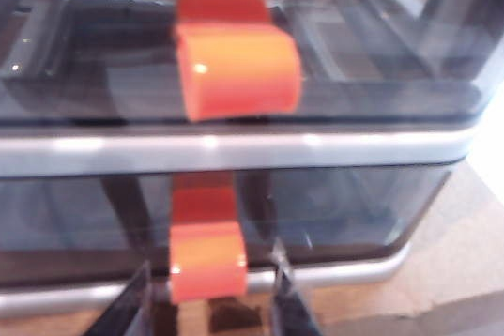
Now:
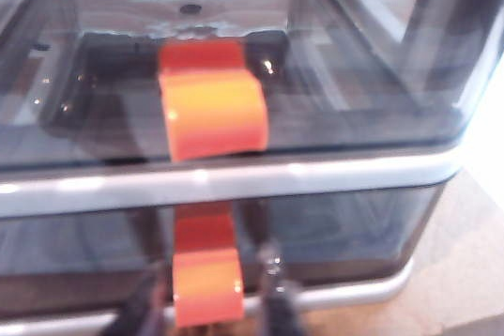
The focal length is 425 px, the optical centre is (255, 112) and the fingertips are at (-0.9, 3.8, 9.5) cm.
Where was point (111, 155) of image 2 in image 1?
[111, 115]
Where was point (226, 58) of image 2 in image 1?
[250, 12]
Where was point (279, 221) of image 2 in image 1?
[278, 197]
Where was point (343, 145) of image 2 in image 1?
[354, 115]
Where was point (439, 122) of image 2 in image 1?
[459, 98]
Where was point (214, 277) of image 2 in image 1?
[216, 251]
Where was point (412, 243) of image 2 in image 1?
[415, 222]
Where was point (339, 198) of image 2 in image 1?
[337, 175]
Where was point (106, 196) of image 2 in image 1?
[105, 159]
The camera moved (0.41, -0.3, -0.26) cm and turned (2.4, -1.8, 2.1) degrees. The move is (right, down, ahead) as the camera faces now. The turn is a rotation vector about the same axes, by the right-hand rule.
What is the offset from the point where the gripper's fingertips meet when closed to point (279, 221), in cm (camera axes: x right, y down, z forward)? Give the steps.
Same point in image 1: (278, 197)
Lens distortion: small
Corrected for the turn = (278, 197) rotated by (-2.4, 1.8, -2.1) degrees = (295, 215)
Shift in x = 295 - 279 = 16 px
Pixels from centre = 295 - 255 = 40 px
Depth = (focal length × move right - pixels from centre × move ahead) / shift = (425 × 0.41 - 40 × (-0.26)) / 16 = (174.25 - (-10.4)) / 16 = 184.65 / 16 = 11.5 cm
Right of the camera = (x - centre x) × depth / focal length = (279 - 255) × 11.5 / 425 = 0.6 cm
Down from the camera = (y - centre y) × depth / focal length = (221 - 112) × 11.5 / 425 = 2.9 cm
Offset = (right, down, depth) - fingertips = (0.6, 2.9, 11.5) - (-0.9, 3.8, 9.5) = (1.5, -0.9, 2.0) cm
If I closed now, would that point be between the fingertips? no
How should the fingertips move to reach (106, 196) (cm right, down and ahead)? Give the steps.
Same point in image 1: (105, 159)
Lens distortion: small
Corrected for the turn = (105, 159) rotated by (-2.4, 1.8, -2.1) degrees = (121, 182)
Shift in x = 121 - 106 = 15 px
Pixels from centre = 121 - 255 = -134 px
Depth = (focal length × move right - pixels from centre × move ahead) / shift = (425 × 0.41 - (-134) × (-0.26)) / 15 = (174.25 - 34.84) / 15 = 139.41 / 15 = 9.3 cm
Right of the camera = (x - centre x) × depth / focal length = (106 - 255) × 9.3 / 425 = -3.3 cm
Down from the camera = (y - centre y) × depth / focal length = (196 - 112) × 9.3 / 425 = 1.8 cm
Offset = (right, down, depth) - fingertips = (-3.3, 1.8, 9.3) - (-0.9, 3.8, 9.5) = (-2.4, -2.0, -0.2) cm
If I closed now, would that point be between the fingertips? maybe
